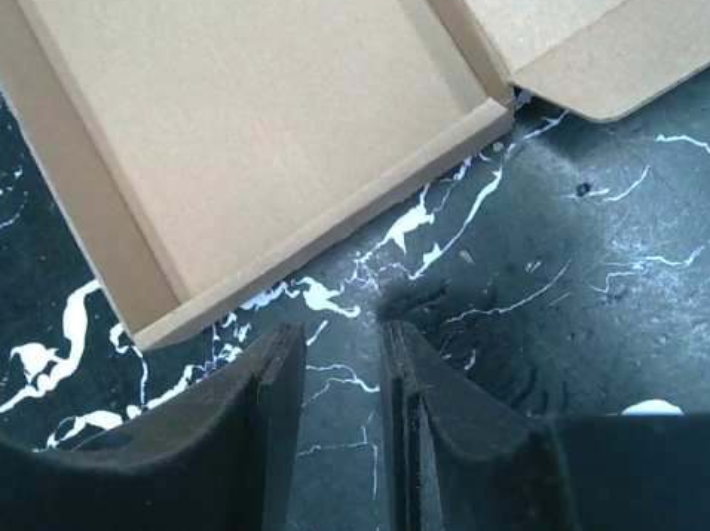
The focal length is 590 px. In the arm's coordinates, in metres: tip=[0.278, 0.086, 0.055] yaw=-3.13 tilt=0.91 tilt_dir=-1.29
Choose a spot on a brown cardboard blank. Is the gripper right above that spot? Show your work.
Brown cardboard blank: at (251, 80)
Where the gripper would land: (383, 318)
Offset right in the picture ≈ -0.044 m
Offset up in the picture ≈ 0.080 m
Picture right, in the arm's axes = (cos(yaw), sin(yaw)) = (cos(-3.13), sin(-3.13)) = (-1.000, -0.012)
Picture up, in the arm's axes = (-sin(yaw), cos(yaw)) = (0.012, -1.000)
Move = offset right * picture right + offset up * picture up = -0.044 * (-1.000, -0.012) + 0.080 * (0.012, -1.000) = (0.045, -0.079) m
Target = tip + move = (0.278, 0.086) + (0.045, -0.079) = (0.323, 0.007) m
Distance to move = sqrt(0.045^2 + (-0.079)^2) = 0.091 m
Lined up (within 0.02 m)? 0.091 >= 0.02, so no
